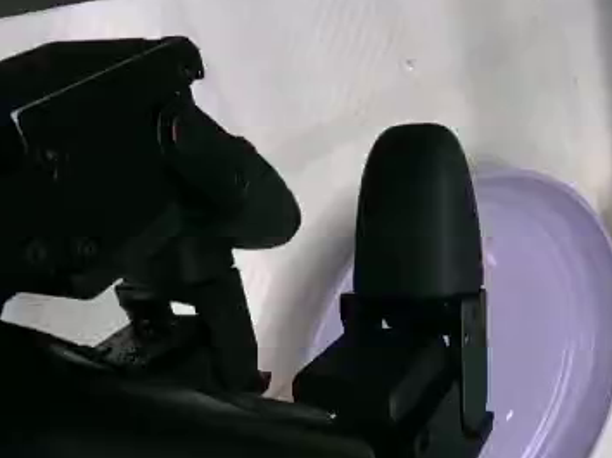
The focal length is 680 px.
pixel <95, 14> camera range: 26.1 cm
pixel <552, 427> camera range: 38.7 cm
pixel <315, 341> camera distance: 30.2 cm
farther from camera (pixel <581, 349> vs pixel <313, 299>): pixel <581, 349>
